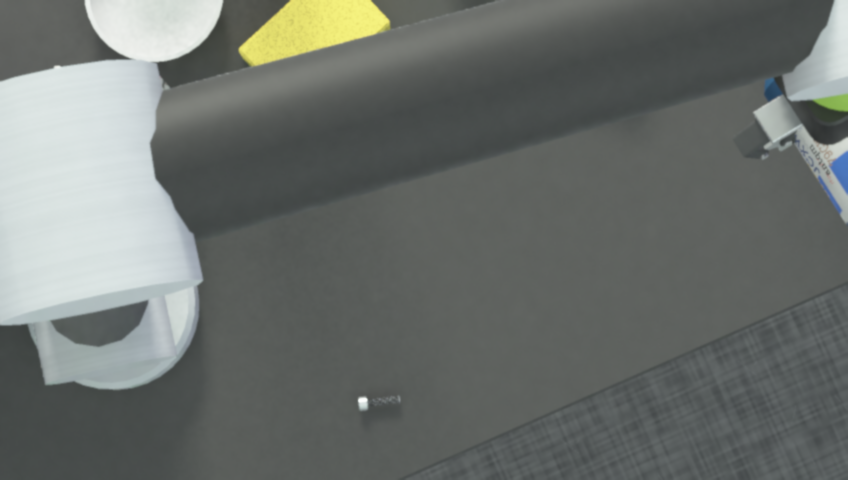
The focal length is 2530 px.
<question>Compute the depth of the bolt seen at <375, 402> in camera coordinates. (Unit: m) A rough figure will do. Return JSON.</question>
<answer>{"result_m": 1.7}</answer>
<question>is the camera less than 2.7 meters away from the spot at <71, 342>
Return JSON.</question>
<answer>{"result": true}</answer>
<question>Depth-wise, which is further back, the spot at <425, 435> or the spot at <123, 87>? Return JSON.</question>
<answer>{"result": "spot at <425, 435>"}</answer>
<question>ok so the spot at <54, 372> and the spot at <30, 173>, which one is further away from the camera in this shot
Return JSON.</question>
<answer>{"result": "spot at <54, 372>"}</answer>
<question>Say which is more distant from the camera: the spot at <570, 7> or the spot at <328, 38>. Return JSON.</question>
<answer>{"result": "spot at <328, 38>"}</answer>
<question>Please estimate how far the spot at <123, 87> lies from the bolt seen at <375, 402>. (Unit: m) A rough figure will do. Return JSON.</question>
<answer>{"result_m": 0.7}</answer>
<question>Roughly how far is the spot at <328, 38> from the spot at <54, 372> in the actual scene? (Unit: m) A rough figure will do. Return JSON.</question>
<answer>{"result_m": 0.3}</answer>
